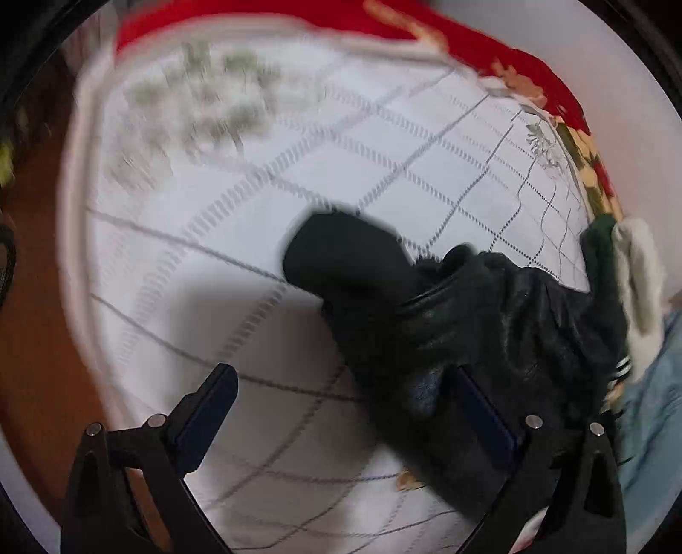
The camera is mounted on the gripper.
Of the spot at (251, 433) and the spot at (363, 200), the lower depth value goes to the spot at (251, 433).
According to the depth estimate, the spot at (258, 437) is 0.123 m from the camera.
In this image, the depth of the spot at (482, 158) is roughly 0.202 m.
